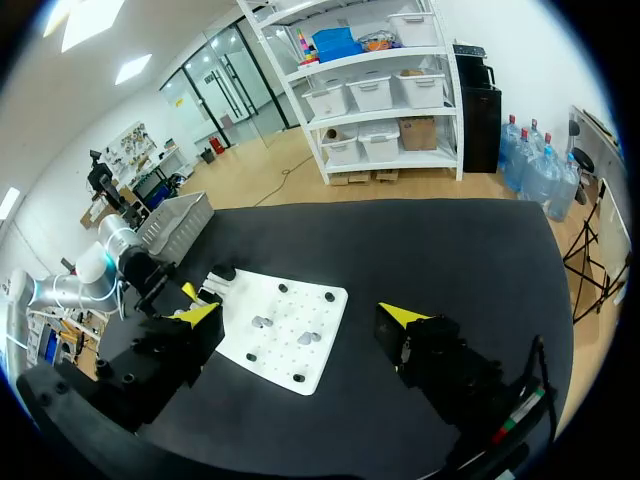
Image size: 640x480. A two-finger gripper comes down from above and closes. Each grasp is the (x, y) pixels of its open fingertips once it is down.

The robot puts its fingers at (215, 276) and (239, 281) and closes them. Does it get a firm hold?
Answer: Yes

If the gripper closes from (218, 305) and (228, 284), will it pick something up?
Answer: No

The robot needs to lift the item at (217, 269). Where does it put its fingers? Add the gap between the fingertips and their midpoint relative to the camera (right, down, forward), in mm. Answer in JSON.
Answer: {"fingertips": [[213, 276], [243, 275]], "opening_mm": 84, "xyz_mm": [-158, 86, 394]}

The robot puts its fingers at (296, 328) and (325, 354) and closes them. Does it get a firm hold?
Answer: Yes

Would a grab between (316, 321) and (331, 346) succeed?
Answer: No

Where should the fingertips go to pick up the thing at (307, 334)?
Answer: [[295, 345], [325, 334]]

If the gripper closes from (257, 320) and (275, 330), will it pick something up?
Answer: Yes

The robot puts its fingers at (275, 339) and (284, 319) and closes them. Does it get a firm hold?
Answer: No

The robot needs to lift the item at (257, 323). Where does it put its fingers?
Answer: [[256, 341], [275, 309]]

